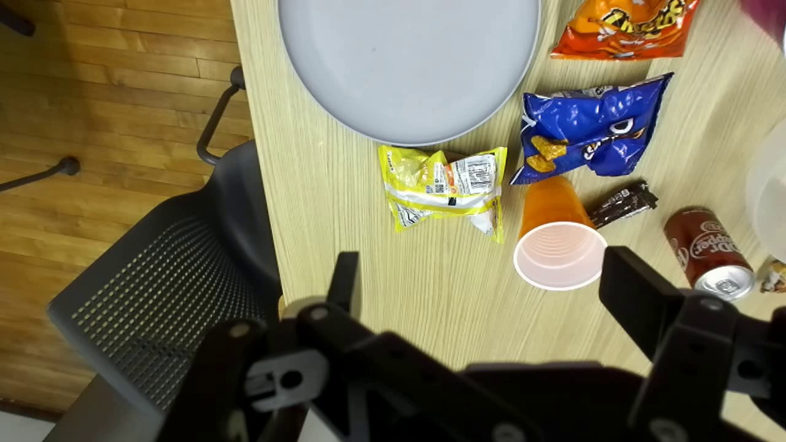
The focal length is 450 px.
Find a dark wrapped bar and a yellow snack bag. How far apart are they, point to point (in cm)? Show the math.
Dark wrapped bar: pixel (623, 202), depth ≈ 52.2 cm
Yellow snack bag: pixel (445, 186), depth ≈ 51.1 cm
Gap in the image plane ≈ 20.8 cm
Depth gap = 52.2 − 51.1 = 1.1 cm
Distance = √(gap in the image plane² + depth gap²) = √(20.8² + 1.1²) = 20.8 cm
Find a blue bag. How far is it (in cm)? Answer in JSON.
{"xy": [592, 129], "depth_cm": 44.9}
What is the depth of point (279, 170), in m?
0.606
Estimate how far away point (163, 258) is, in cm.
87.7
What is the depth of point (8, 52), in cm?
164.1
